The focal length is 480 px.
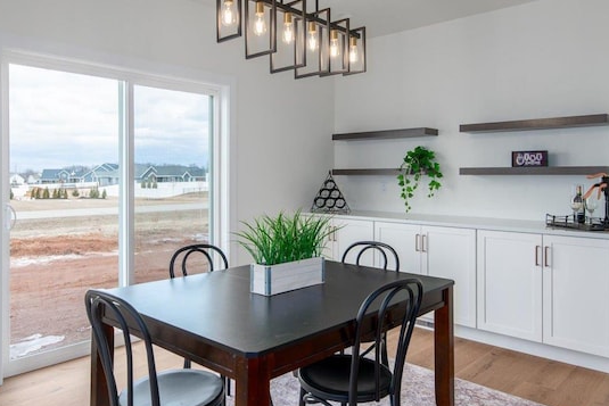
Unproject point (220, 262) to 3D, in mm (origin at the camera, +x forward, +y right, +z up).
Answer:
(4229, -737, -516)

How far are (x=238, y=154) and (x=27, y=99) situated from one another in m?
1.71

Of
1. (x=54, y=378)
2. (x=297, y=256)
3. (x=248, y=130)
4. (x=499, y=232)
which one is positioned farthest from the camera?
(x=248, y=130)

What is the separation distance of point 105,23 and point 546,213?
368 cm

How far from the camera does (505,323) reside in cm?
369

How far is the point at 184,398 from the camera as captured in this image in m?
1.87

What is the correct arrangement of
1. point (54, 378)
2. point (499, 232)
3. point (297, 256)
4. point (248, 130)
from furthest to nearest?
point (248, 130)
point (499, 232)
point (54, 378)
point (297, 256)

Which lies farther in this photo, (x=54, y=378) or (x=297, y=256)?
(x=54, y=378)

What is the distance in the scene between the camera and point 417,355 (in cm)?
360

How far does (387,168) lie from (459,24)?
4.89 feet

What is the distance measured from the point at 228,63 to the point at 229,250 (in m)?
1.65

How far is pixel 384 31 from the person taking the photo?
4.75 meters

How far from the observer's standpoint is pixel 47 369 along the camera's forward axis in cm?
324

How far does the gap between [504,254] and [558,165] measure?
0.91 metres

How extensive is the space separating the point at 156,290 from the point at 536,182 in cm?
318

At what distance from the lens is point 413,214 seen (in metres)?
4.66

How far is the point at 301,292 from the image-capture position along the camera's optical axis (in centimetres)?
223

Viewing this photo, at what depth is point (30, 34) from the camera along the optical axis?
3.02 meters

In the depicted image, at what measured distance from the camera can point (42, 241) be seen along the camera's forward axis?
3.27 metres

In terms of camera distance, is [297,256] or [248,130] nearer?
[297,256]

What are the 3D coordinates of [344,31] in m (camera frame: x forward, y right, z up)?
(2.61, 0.22, 0.93)

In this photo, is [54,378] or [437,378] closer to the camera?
[437,378]

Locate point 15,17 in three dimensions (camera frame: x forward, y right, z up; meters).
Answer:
(2.97, -1.82, 1.17)
